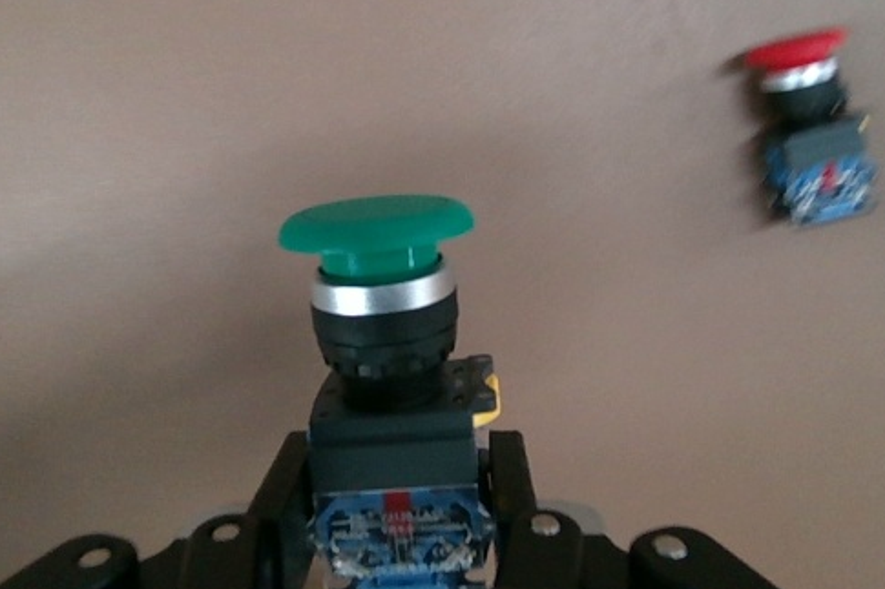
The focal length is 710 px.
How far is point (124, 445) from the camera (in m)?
0.36
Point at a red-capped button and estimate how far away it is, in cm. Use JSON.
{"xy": [807, 48], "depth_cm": 27.9}
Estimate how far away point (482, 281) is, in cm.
33.3
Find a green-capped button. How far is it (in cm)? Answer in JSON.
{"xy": [378, 239], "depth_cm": 13.1}
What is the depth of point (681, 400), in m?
0.34
